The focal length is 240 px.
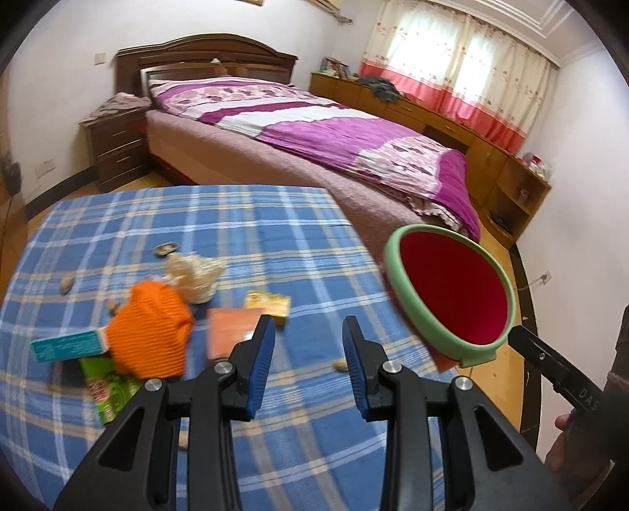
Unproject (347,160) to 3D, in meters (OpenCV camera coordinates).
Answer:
(0.122, -0.341, 0.770)

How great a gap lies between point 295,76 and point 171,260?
330.0cm

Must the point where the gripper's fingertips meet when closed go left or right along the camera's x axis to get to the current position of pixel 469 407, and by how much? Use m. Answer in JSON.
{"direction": "right", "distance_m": 0.049}

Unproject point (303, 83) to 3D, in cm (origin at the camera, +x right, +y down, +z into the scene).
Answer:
(-11.3, -243.7, 269.1)

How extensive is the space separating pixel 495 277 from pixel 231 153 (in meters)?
0.96

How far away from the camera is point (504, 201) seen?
1904 mm

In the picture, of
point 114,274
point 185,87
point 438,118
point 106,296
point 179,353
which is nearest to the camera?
point 179,353

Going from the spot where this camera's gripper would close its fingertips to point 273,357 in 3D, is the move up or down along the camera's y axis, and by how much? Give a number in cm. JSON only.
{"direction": "down", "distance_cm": 5.4}

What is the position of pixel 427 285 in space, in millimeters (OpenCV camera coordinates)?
(242, 53, 464)

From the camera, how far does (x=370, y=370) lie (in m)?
0.08

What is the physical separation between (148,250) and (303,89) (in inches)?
135.29

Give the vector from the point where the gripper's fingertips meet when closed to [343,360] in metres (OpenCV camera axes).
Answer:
(0.030, 0.059, 0.080)

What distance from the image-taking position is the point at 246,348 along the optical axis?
0.296 ft

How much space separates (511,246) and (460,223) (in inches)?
75.16

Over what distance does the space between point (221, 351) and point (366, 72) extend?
11.908ft

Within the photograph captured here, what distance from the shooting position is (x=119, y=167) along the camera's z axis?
3.711 ft

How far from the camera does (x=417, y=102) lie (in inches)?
97.73

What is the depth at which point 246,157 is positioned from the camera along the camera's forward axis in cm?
85.0

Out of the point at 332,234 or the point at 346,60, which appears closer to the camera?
the point at 332,234

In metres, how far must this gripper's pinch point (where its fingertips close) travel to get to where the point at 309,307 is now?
0.13

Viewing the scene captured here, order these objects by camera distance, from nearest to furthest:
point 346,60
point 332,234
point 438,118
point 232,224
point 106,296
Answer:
point 106,296, point 232,224, point 332,234, point 438,118, point 346,60

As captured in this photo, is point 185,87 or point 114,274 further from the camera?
point 185,87

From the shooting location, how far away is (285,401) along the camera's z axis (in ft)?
0.58

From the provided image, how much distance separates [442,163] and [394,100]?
1.98 meters

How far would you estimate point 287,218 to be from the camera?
1.192ft

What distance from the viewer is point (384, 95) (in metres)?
2.36

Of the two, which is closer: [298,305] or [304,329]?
[304,329]
